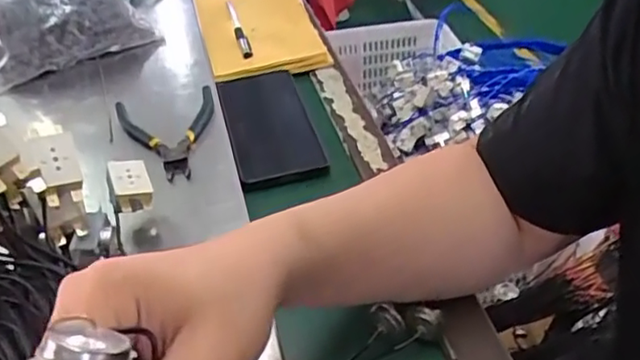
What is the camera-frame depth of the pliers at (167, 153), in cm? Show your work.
Edges: (115, 110), (214, 110)
Physical span across the view ≈ 8.8 cm
Span in pixels = 214 - 115 = 99 px
Focal length ≈ 610 px
Depth = focal length × physical span / span in pixels = 610 × 8.8 / 99 = 54.2 cm
